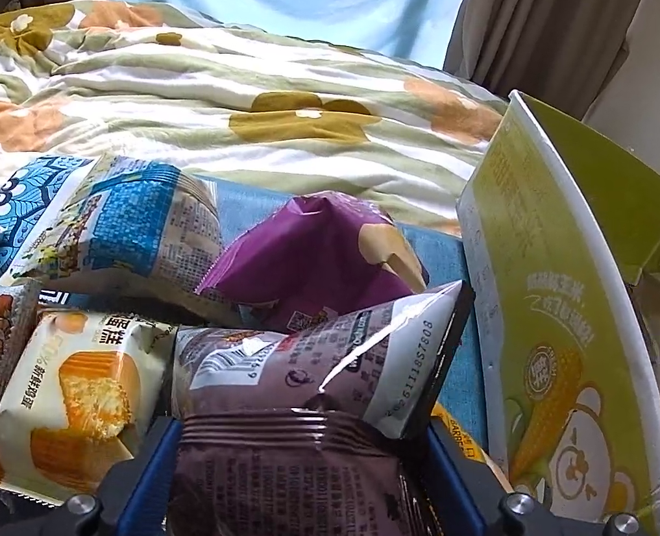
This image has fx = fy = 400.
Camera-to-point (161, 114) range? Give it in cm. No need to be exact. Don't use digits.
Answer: sixty-six centimetres
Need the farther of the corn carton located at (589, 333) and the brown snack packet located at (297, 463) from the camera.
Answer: the corn carton
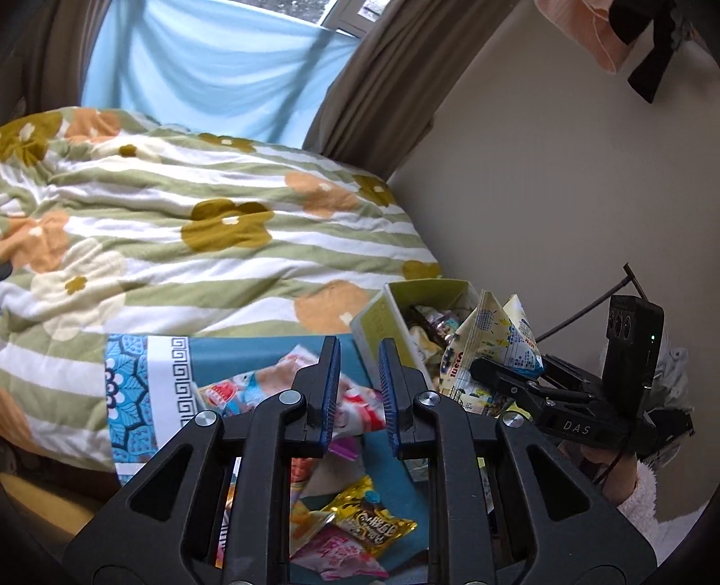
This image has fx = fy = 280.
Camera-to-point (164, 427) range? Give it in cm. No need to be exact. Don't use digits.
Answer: twenty-three centimetres
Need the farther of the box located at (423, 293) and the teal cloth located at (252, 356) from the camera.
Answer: the box
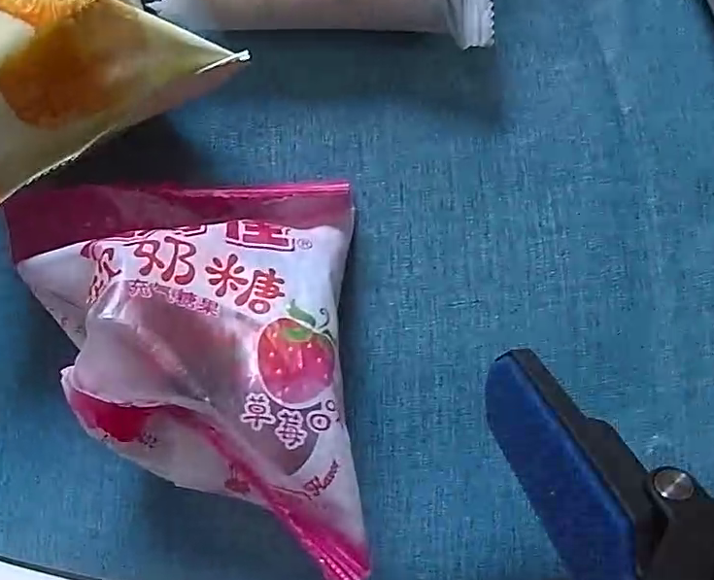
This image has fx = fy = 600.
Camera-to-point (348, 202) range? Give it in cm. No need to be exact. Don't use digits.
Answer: sixteen centimetres
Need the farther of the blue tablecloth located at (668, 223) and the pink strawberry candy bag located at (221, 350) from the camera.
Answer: the blue tablecloth
